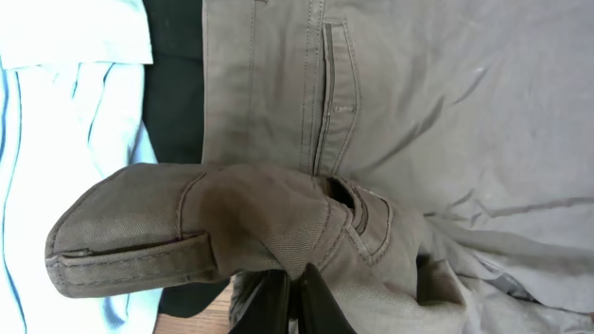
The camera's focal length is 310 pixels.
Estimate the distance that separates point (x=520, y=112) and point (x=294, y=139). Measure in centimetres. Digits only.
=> 20.8
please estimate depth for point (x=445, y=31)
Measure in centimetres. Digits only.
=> 26.9
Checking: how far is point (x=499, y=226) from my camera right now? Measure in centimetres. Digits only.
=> 29.2
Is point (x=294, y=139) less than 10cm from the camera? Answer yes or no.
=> No.
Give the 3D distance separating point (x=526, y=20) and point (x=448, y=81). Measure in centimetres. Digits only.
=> 8.3
